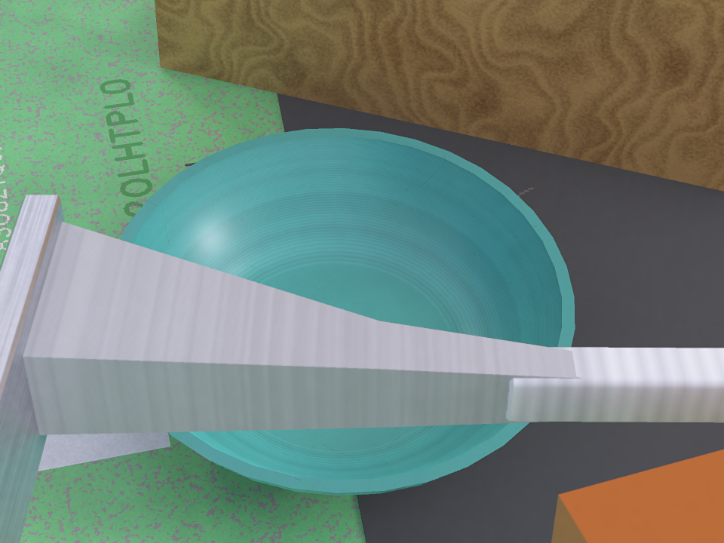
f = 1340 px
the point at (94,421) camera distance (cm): 20
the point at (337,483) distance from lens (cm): 28
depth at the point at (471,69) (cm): 37
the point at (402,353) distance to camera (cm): 19
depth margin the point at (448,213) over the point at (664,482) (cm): 18
